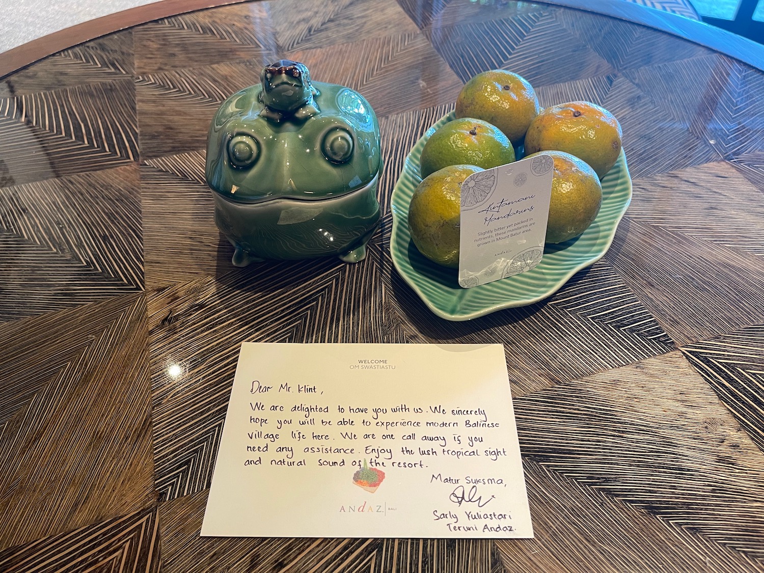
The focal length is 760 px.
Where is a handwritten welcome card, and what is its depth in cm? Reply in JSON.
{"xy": [369, 443], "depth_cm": 39.8}
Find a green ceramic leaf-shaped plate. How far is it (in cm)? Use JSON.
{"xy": [510, 287], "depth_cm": 45.2}
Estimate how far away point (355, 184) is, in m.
0.432
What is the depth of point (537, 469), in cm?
38.8
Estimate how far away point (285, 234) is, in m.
0.441
